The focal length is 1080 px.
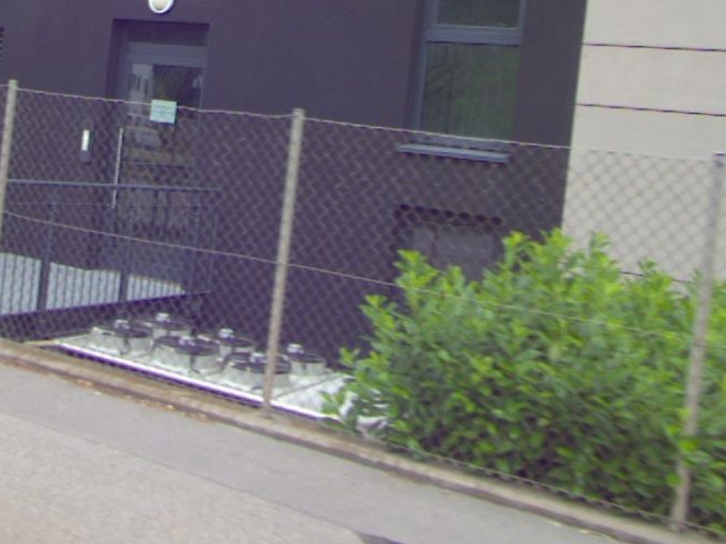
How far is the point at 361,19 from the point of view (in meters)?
9.60

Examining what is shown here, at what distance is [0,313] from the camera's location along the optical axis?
7840mm

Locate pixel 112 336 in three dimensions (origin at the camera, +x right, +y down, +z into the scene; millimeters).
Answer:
(-1867, 476, 7946)

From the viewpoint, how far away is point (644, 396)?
533 cm

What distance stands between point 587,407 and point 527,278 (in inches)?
41.0

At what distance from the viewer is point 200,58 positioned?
413 inches

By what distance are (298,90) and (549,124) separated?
2238 mm

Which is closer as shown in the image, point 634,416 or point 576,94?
point 634,416

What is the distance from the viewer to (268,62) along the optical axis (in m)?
9.98

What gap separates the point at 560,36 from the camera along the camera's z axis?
29.3ft

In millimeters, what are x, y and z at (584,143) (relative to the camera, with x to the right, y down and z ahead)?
(1703, -992, 8956)

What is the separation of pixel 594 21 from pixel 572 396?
4445 mm

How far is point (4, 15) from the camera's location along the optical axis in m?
11.3

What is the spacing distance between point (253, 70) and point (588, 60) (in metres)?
2.99

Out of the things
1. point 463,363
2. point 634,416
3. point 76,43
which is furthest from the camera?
point 76,43

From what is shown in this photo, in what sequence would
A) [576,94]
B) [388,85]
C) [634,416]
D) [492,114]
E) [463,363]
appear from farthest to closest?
[492,114]
[388,85]
[576,94]
[463,363]
[634,416]

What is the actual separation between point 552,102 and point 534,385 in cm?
418

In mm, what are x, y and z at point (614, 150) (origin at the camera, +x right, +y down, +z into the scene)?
(1909, -927, 8863)

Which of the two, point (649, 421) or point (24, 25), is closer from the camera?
point (649, 421)

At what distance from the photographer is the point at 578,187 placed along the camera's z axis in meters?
8.98

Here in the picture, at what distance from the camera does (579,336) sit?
220 inches

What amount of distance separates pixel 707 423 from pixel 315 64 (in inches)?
213

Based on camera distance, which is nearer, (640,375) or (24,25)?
(640,375)
